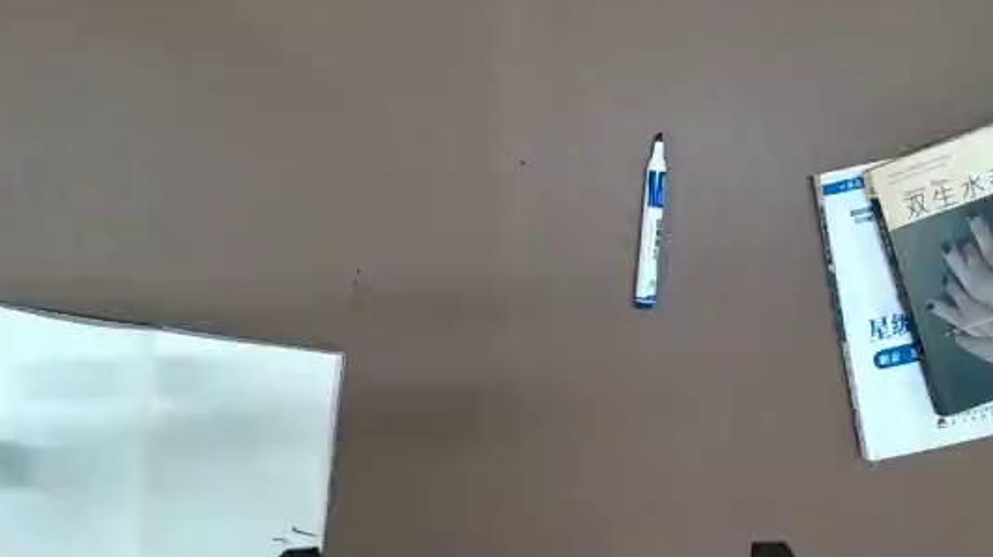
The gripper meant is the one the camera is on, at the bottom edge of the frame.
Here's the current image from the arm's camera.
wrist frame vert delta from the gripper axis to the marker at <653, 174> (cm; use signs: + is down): -10.0
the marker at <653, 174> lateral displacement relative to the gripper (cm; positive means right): 6.1
